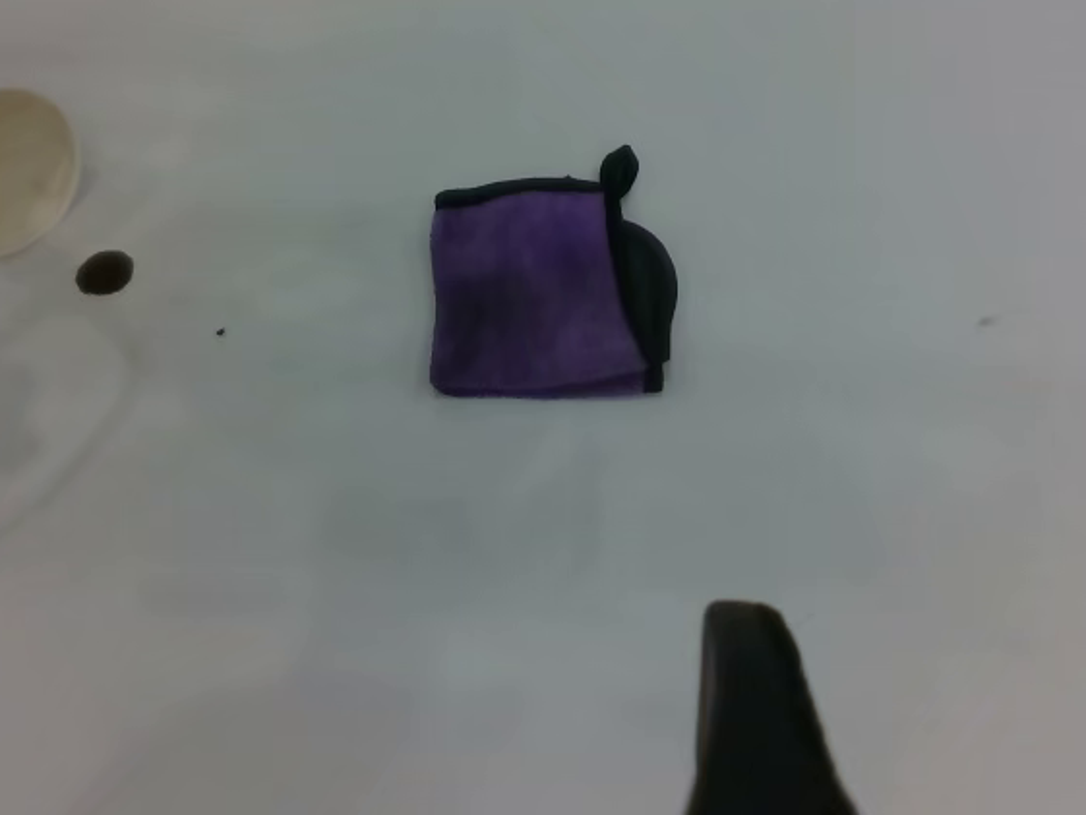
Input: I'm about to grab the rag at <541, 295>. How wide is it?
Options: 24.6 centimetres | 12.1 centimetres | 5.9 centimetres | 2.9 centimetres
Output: 12.1 centimetres
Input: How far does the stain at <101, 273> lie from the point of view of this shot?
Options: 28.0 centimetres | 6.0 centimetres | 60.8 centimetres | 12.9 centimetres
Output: 60.8 centimetres
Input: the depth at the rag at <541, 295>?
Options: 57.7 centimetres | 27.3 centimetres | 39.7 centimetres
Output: 57.7 centimetres
